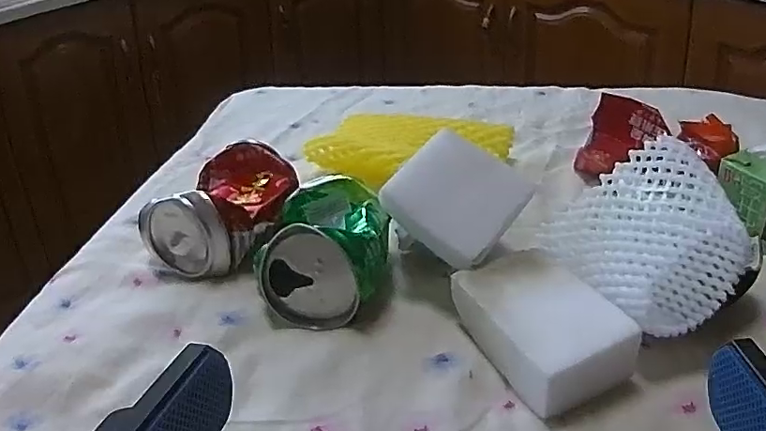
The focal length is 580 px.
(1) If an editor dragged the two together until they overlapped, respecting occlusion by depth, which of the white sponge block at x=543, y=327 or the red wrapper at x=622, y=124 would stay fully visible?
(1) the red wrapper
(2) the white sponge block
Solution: (2)
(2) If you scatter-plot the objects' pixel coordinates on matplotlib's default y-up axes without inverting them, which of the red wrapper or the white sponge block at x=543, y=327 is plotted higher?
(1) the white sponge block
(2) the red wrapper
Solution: (1)
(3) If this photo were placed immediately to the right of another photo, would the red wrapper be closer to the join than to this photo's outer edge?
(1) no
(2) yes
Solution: (1)
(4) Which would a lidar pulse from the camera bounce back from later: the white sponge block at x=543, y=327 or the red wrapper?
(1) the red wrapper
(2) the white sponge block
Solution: (1)
